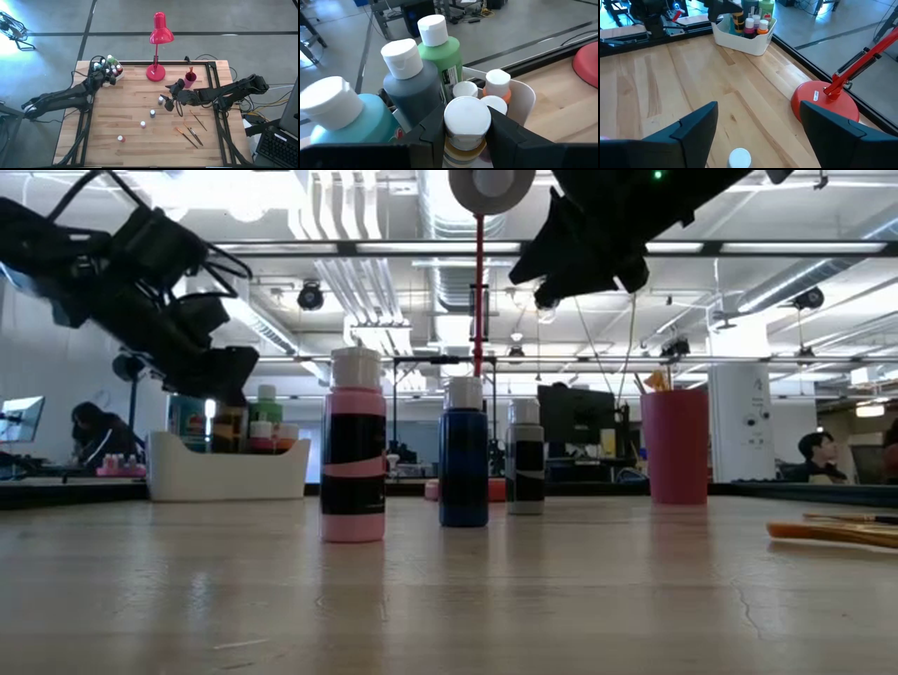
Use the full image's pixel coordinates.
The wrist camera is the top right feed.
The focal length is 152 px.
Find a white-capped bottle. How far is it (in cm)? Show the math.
Location: (739, 157)
Opposite edges: (728, 157), (751, 157)
Apparent span = 751 - 728 = 23 px
Real span ≈ 2.7 cm
Depth = focal length · real span / apparent span = 152 · 2.7 / 23 = 17.8 cm
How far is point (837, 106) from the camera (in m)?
0.34
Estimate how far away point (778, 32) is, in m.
2.40
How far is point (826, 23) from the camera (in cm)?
273.7
